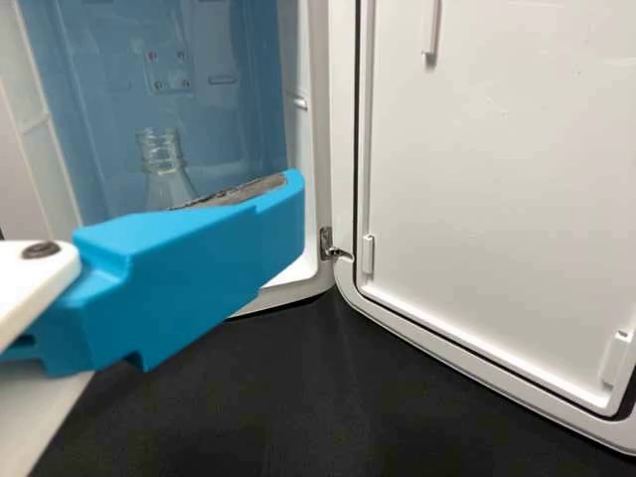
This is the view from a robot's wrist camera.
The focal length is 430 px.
Question: Give the depth of the flask at 162,164 relative to the camera. No need to be exact.
Answer: About 375 millimetres.

Question: Give the depth of point 190,414 relative to the camera. No need to be exact.
Answer: About 311 millimetres.

Question: Give the depth of point 498,265 relative to the camera. No need to be exact.
Answer: About 277 millimetres.

Question: Give the depth of point 106,19 relative to the camera. No need to be exact.
Answer: About 444 millimetres.

Question: Give the depth of point 300,133 relative to the camera. No need to be exact.
Answer: About 382 millimetres.

